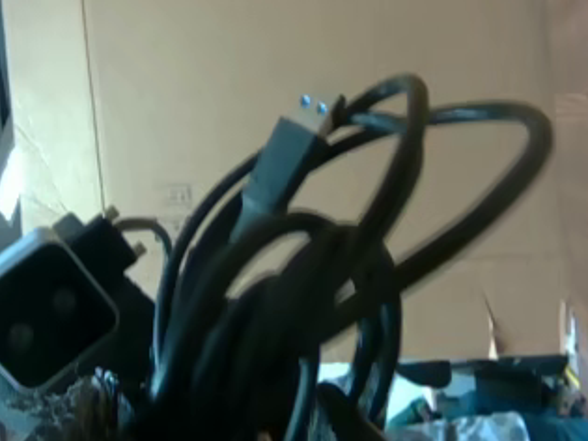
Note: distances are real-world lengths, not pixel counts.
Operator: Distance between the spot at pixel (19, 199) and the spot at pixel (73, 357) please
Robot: 81.1 cm
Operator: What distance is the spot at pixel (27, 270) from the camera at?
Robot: 19.6 cm
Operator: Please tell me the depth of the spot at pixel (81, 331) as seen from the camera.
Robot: 20.9 cm
